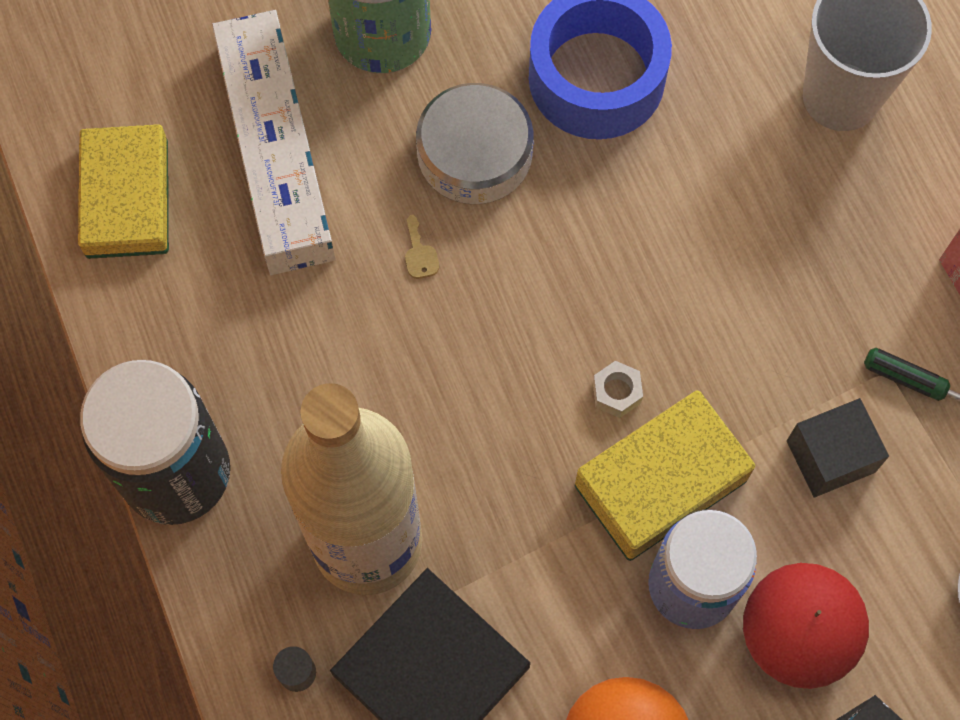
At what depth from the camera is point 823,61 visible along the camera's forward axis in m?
1.18

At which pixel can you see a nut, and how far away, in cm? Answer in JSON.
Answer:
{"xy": [622, 375], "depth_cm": 119.4}

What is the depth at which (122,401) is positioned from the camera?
3.458 ft

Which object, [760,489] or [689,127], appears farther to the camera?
[689,127]

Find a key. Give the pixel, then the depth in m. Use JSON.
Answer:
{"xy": [420, 254], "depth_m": 1.232}

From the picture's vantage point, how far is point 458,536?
1.17 metres

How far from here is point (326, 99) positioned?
1.28 meters

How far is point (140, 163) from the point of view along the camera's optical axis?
48.47 inches

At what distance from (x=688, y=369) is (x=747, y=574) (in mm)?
197

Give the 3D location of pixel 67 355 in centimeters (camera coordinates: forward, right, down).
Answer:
(214.9, -52.0, -0.6)

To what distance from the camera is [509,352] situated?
3.974 ft

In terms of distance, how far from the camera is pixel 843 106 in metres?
1.22

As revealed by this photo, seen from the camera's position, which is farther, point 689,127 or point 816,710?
point 689,127

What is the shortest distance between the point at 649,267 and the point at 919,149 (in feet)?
0.73

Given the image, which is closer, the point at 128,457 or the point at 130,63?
the point at 128,457

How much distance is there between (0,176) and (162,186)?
1084 mm

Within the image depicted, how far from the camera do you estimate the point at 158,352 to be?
121.2cm

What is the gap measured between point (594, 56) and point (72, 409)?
1068 millimetres

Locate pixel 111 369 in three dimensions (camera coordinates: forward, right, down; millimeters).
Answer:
(1061, -229, 6)
